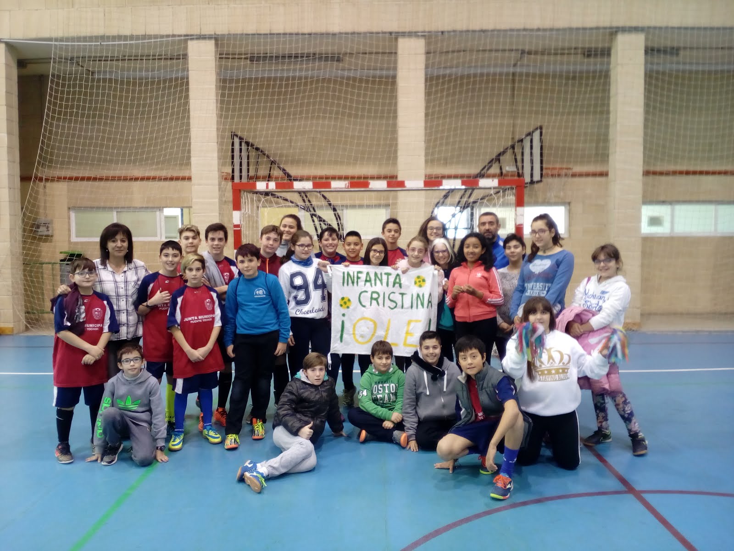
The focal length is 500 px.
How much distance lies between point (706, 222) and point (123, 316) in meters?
10.5

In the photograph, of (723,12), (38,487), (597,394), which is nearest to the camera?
(38,487)

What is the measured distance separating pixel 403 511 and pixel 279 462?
834 mm

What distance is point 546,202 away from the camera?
982 cm

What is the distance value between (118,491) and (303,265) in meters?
2.02

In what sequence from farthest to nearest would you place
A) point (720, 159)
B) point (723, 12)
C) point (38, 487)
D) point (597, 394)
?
point (720, 159) > point (723, 12) > point (597, 394) > point (38, 487)

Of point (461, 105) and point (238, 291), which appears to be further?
point (461, 105)

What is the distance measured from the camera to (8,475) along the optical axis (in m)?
3.18

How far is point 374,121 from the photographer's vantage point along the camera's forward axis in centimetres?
968

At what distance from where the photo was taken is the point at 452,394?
3527 millimetres

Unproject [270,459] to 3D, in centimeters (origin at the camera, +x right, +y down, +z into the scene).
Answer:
(-60, 116, 317)

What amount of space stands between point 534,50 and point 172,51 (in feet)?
20.0

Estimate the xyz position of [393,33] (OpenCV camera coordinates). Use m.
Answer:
(0.43, -3.86, 8.03)

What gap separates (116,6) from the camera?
801cm

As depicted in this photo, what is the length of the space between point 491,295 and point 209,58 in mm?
6540

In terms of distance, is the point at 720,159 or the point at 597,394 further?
the point at 720,159

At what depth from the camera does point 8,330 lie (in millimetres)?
8320

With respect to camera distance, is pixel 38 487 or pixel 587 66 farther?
pixel 587 66

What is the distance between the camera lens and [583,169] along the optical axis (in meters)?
9.74

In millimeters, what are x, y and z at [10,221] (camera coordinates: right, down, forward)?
(-5819, -888, 8219)

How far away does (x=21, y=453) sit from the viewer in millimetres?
3510

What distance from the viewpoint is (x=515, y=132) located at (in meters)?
9.66

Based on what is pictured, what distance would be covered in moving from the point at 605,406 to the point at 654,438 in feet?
1.48
